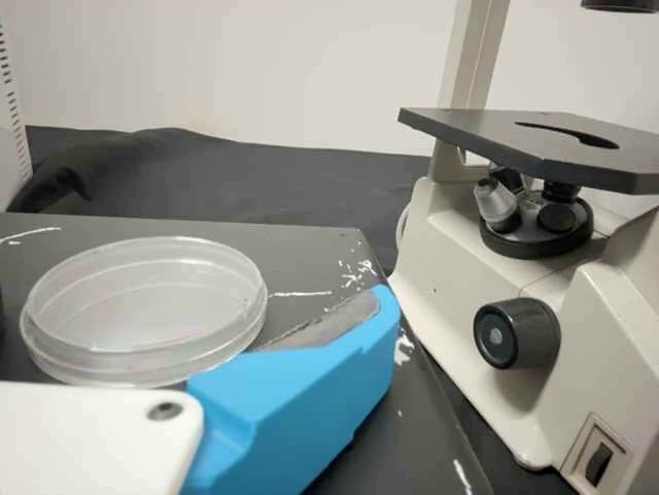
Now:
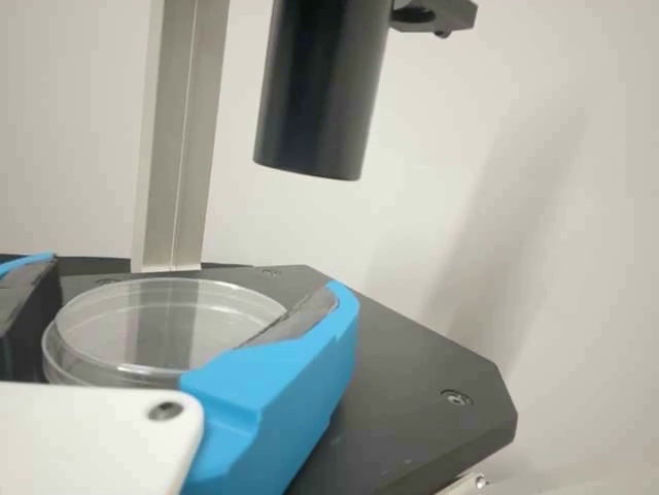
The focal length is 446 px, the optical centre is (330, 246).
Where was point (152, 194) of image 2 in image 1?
[458, 84]
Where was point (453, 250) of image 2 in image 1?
out of view
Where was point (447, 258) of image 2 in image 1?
out of view
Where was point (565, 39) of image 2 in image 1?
out of view
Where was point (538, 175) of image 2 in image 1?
out of view
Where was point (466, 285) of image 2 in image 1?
out of view
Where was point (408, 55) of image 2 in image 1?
out of view
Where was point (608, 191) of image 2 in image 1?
out of view
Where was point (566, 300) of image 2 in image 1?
out of view
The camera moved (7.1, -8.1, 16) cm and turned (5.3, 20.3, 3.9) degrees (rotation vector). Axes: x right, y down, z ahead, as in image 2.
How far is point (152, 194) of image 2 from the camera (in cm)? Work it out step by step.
Match in image 1: (458, 84)
Lens distortion: small
With the camera's turn undone = (458, 84) rotated by (-5.3, -20.3, -3.9) degrees = (286, 131)
Parallax in x = 286 − 152 = 134 px
Pixels from centre = 286 − 330 = -44 px
Depth = (focal length × move right − pixels from centre × move ahead) / parallax = (446 × 7.1 − (-44) × 16) / 134 = (3166.6 − (-704)) / 134 = 3870.6 / 134 = 28.9 cm
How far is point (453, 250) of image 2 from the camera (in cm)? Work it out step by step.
Match in image 1: out of view, so can't triangulate
Depth by eye ≈ 37.9 cm
